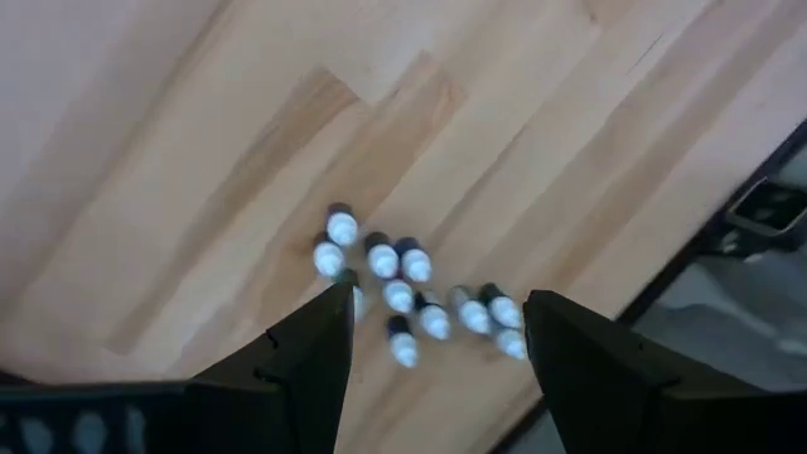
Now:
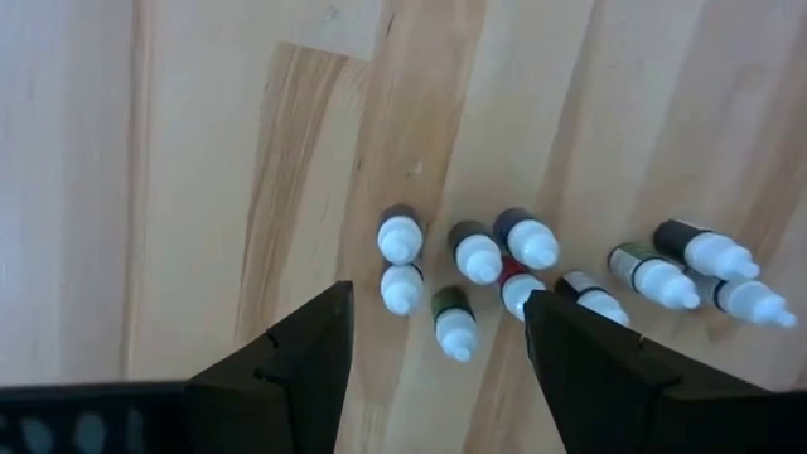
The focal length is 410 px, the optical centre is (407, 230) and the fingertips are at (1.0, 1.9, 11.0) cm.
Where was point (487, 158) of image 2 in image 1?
[412, 200]
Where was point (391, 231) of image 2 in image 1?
[342, 222]
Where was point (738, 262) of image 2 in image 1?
[511, 317]
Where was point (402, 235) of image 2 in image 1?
[346, 228]
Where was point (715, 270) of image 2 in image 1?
[500, 318]
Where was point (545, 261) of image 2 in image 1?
[420, 278]
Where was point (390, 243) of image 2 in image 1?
[337, 229]
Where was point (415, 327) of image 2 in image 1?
[317, 286]
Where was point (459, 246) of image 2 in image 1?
[374, 248]
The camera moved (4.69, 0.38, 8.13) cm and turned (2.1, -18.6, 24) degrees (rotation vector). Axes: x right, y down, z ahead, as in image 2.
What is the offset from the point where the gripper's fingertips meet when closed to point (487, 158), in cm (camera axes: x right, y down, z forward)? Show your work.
In image 1: (412, 200)
Lens distortion: small
Without the rotation = (412, 200) rotated by (-2.1, 18.6, -24) degrees = (536, 186)
Shift in x = 536 - 487 = 49 px
Pixels from centre = 536 - 407 = 129 px
Depth = (focal length × move right - pixels from centre × move ahead) / shift = (410 × 4.69 - 129 × 8.13) / 49 = (1922.9 - 1048.77) / 49 = 874.13 / 49 = 17.8 cm
Right of the camera = (x - centre x) × depth / focal length = (487 - 407) × 17.8 / 410 = 3.5 cm
Down from the camera = (y - centre y) × depth / focal length = (158 - 230) × 17.8 / 410 = -3.1 cm
From the fingertips = (right, down, depth) - fingertips = (3.5, -3.1, 17.8) - (1.0, 1.9, 11.0) = (2.5, -5.0, 6.8) cm
Between the fingers? no
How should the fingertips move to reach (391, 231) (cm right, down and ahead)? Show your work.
In image 1: (342, 222)
Lens distortion: small
Without the rotation = (342, 222) rotated by (-2.1, 18.6, -24) degrees = (478, 236)
Shift in x = 478 - 391 = 87 px
Pixels from centre = 478 - 407 = 71 px
Depth = (focal length × move right - pixels from centre × move ahead) / shift = (410 × 4.69 - 71 × 8.13) / 87 = (1922.9 - 577.23) / 87 = 1345.67 / 87 = 15.5 cm
Right of the camera = (x - centre x) × depth / focal length = (391 - 407) × 15.5 / 410 = -0.6 cm
Down from the camera = (y - centre y) × depth / focal length = (231 - 230) × 15.5 / 410 = 0.0 cm
From the fingertips = (right, down, depth) - fingertips = (-0.6, 0.0, 15.5) - (1.0, 1.9, 11.0) = (-1.6, -1.9, 4.5) cm
Between the fingers? no
